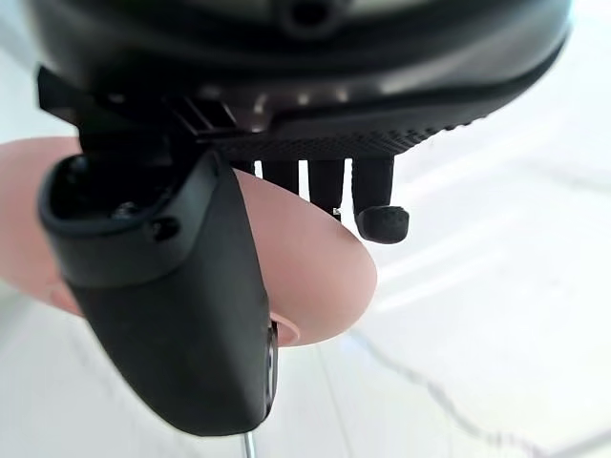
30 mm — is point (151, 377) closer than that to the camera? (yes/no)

no

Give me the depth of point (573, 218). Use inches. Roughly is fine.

About 18 in.

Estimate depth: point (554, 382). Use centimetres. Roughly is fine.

It's about 38 cm away.

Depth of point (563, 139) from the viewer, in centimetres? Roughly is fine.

It's about 53 cm away.

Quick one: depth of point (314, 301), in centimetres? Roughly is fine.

The camera is 10 cm from point (314, 301).

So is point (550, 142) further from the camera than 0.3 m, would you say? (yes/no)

yes

